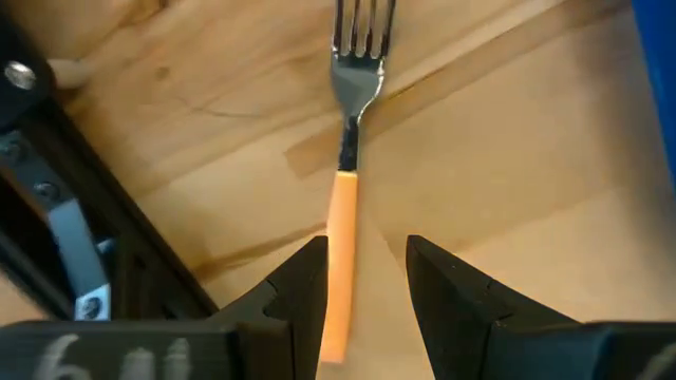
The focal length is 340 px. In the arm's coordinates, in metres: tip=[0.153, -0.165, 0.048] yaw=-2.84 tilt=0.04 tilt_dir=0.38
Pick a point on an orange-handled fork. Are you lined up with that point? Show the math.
Orange-handled fork: pixel (345, 158)
Where the gripper would land: (365, 185)
Gap right in the image ≈ -0.010 m
Gap up in the image ≈ 0.015 m
Image right, in the arm's axes = (cos(yaw), sin(yaw)) = (cos(-2.84), sin(-2.84)) = (-0.955, -0.297)
Image up, in the arm's axes = (-sin(yaw), cos(yaw)) = (0.297, -0.955)
Move = gap right × image right + gap up × image up = -0.010 × (-0.955, -0.297) + 0.015 × (0.297, -0.955) = (0.014, -0.011) m
Target = tip + move = (0.153, -0.165) + (0.014, -0.011) = (0.167, -0.176) m
Distance to move = √(0.014² + (-0.011)²) = 0.018 m
Lined up (within 0.02 m)? 0.018 < 0.02, so yes
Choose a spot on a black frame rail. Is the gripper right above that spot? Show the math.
Black frame rail: pixel (74, 211)
Where the gripper would land: (365, 185)
Gap right in the image ≈ -0.134 m
Gap up in the image ≈ -0.006 m
Image right, in the arm's axes = (cos(yaw), sin(yaw)) = (cos(-2.84), sin(-2.84)) = (-0.955, -0.297)
Image up, in the arm's axes = (-sin(yaw), cos(yaw)) = (0.297, -0.955)
Move = gap right × image right + gap up × image up = -0.134 × (-0.955, -0.297) + (-0.006) × (0.297, -0.955) = (0.126, 0.046) m
Target = tip + move = (0.153, -0.165) + (0.126, 0.046) = (0.279, -0.119) m
Distance to move = √(0.126² + 0.046²) = 0.134 m
Lined up (within 0.02 m)? 0.134 ≥ 0.02, so no
